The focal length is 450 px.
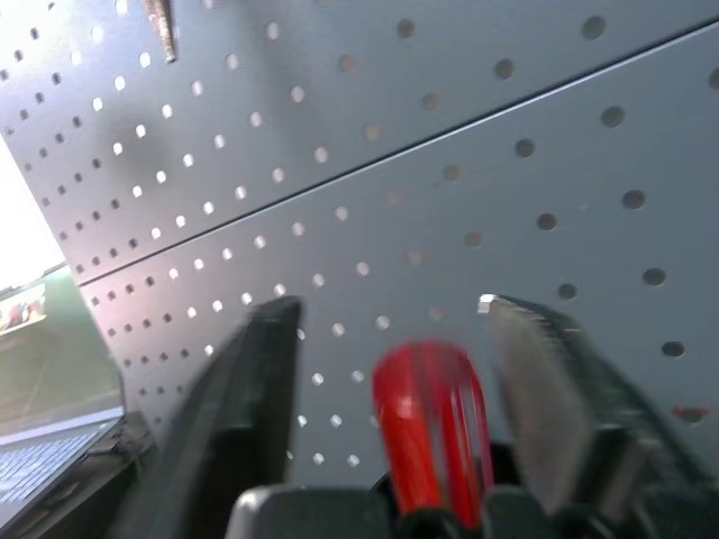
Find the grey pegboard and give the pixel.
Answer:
(371, 157)

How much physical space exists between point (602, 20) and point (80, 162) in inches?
10.94

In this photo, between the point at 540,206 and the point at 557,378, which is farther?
the point at 540,206

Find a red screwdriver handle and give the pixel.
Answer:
(429, 432)

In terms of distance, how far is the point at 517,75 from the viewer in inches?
5.80

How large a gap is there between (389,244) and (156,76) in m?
0.145

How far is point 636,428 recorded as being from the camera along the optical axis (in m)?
0.065

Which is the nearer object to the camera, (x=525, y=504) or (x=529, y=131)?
(x=525, y=504)

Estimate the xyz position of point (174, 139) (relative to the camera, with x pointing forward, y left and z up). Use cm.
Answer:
(22.6, 9.5, 6.8)

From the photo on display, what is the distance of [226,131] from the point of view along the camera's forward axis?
0.685ft

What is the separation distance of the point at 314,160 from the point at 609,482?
16.0cm

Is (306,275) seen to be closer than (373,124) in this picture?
No

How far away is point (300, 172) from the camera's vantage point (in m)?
0.197

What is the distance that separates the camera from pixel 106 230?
0.905 feet

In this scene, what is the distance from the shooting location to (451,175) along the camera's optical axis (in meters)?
0.168

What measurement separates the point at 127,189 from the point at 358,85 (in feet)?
0.522

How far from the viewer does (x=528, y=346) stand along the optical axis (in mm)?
82

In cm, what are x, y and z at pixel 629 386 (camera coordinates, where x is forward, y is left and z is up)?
(7.1, -4.4, -1.9)

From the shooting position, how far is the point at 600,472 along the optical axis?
0.067 m
